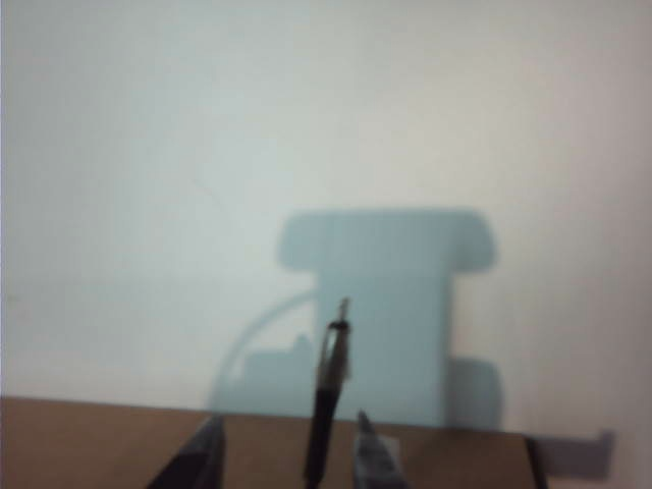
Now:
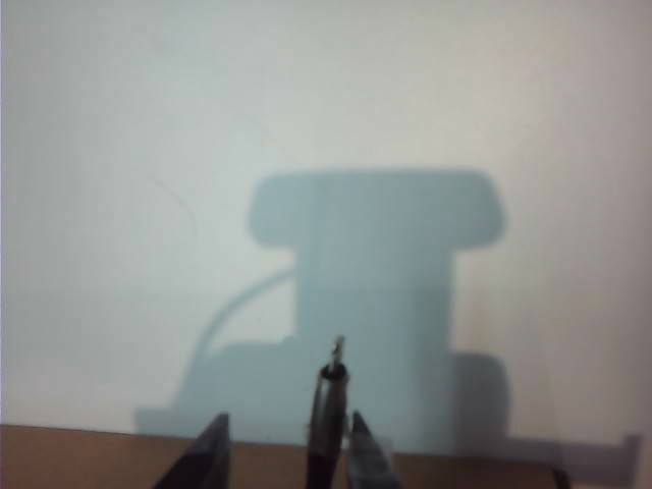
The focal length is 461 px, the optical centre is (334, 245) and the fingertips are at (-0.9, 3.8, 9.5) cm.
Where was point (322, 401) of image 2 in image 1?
[329, 346]
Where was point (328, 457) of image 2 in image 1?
[332, 391]
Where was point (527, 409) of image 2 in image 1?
[516, 401]
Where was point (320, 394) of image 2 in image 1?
[327, 341]
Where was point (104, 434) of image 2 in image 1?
[141, 408]
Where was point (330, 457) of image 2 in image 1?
[334, 391]
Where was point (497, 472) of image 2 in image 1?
[479, 443]
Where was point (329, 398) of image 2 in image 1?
[336, 343]
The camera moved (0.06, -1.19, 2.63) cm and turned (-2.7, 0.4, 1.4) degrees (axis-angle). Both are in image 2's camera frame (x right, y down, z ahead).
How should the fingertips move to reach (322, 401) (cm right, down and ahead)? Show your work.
Same point in image 1: (329, 346)
Lens distortion: small
Without the rotation = (329, 346) rotated by (2.7, -0.4, -1.4) degrees = (328, 324)
Disparity in y = 324 − 401 = -77 px
Pixels from centre = 324 − 245 = 79 px
Depth = (focal length × move down − pixels from centre × move ahead) / disparity = (461 × (-1.19) − 79 × 2.63) / (-77) = (-548.59 − 207.77) / (-77) = -756.36 / (-77) = 9.8 cm
Right of the camera = (x − centre x) × depth / focal length = (322 − 334) × 9.8 / 461 = -0.3 cm
Down from the camera = (y − centre y) × depth / focal length = (401 − 245) × 9.8 / 461 = 3.3 cm
From the fingertips = (right, down, depth) − fingertips = (-0.3, 3.3, 9.8) − (-0.9, 3.8, 9.5) = (0.6, -0.5, 0.3) cm
Between the fingers? maybe
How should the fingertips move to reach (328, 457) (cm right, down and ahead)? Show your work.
Same point in image 1: (332, 391)
Lens distortion: small
Without the rotation = (332, 391) rotated by (2.7, -0.4, -1.4) degrees = (332, 367)
Disparity in y = 367 − 457 = -90 px
Pixels from centre = 367 − 245 = 122 px
Depth = (focal length × move down − pixels from centre × move ahead) / disparity = (461 × (-1.19) − 122 × 2.63) / (-90) = (-548.59 − 320.86) / (-90) = -869.45 / (-90) = 9.7 cm
Right of the camera = (x − centre x) × depth / focal length = (328 − 334) × 9.7 / 461 = -0.1 cm
Down from the camera = (y − centre y) × depth / focal length = (457 − 245) × 9.7 / 461 = 4.5 cm
From the fingertips = (right, down, depth) − fingertips = (-0.1, 4.5, 9.7) − (-0.9, 3.8, 9.5) = (0.8, 0.7, 0.2) cm
Between the fingers? yes
